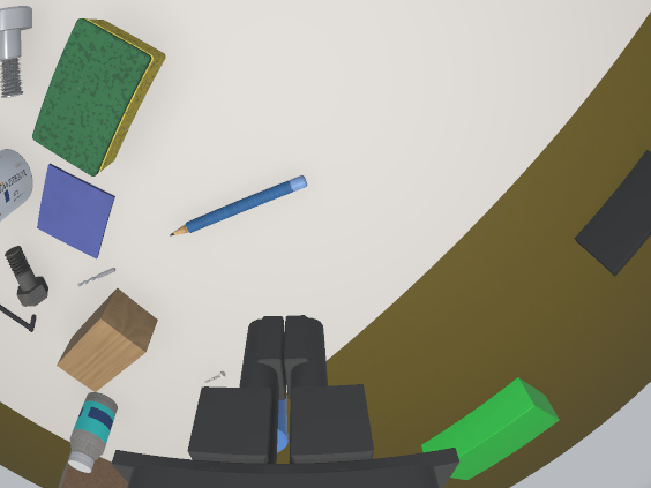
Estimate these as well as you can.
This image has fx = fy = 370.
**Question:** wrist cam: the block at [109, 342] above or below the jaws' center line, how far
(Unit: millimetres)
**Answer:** Target offset 118 millimetres down.

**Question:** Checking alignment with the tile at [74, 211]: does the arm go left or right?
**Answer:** The tile at [74, 211]? left.

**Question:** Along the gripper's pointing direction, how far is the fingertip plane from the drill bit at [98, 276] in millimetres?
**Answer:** 146 millimetres.

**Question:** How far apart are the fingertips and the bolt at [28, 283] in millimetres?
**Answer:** Estimated at 297 millimetres.

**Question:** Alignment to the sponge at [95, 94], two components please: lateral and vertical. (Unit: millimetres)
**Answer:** 128 millimetres left and 93 millimetres up, roughly.

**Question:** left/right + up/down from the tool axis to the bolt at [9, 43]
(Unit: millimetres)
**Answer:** Adjust 208 millimetres left and 144 millimetres up.

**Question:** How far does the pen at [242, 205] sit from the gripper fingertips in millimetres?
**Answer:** Roughly 151 millimetres.

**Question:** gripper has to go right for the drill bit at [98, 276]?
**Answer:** Nope

